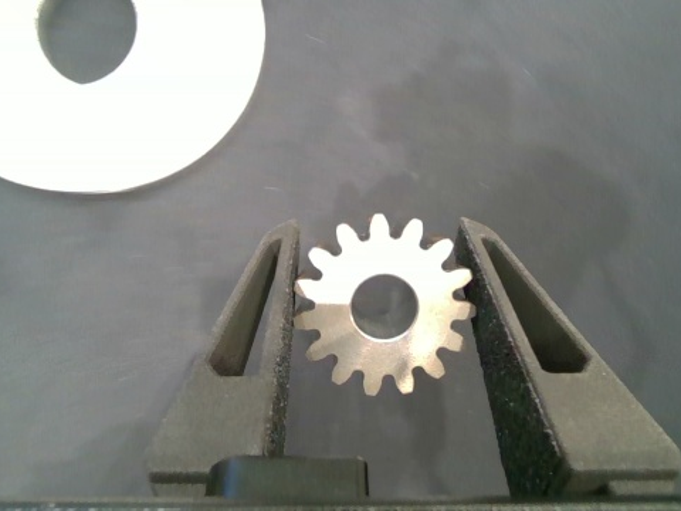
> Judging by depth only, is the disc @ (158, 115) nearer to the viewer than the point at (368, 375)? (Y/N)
N.
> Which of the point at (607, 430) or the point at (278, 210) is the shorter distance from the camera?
The point at (607, 430).
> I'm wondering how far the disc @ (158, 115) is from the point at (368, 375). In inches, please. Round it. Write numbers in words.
Six inches.
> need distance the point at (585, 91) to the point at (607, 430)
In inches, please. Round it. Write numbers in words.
Eight inches.
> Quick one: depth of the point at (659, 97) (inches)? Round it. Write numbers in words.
Eight inches.
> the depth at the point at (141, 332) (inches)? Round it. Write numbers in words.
Eight inches.
